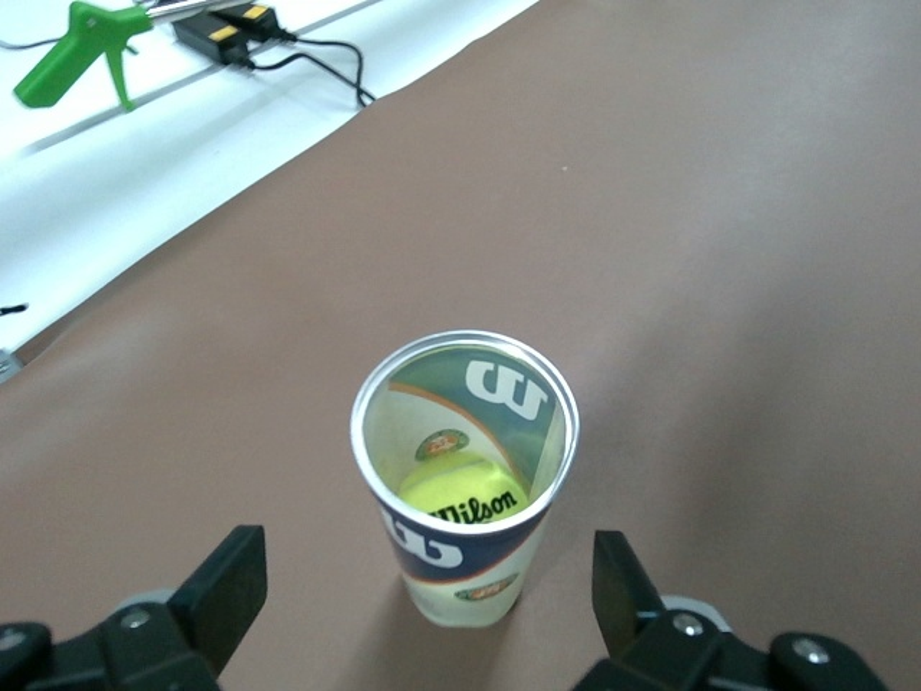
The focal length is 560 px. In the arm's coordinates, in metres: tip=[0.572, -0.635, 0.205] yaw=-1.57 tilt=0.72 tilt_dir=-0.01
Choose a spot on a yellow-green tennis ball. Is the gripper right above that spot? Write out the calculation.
Yellow-green tennis ball: at (458, 485)
Where the gripper would land: (448, 661)
Gap right in the picture ≈ 0.008 m
Gap up in the picture ≈ 0.059 m
Picture right, in the arm's axes = (cos(yaw), sin(yaw)) = (cos(-1.57), sin(-1.57)) = (0.001, -1.000)
Picture up, in the arm's axes = (-sin(yaw), cos(yaw)) = (1.000, 0.001)
Move = gap right · picture right + gap up · picture up = 0.008 · (0.001, -1.000) + 0.059 · (1.000, 0.001) = (0.059, -0.008) m
Target = tip + move = (0.572, -0.635) + (0.059, -0.008) = (0.631, -0.643) m
Distance to move = √(0.059² + (-0.008)²) = 0.060 m
Lined up (within 0.02 m)? 0.060 ≥ 0.02, so no
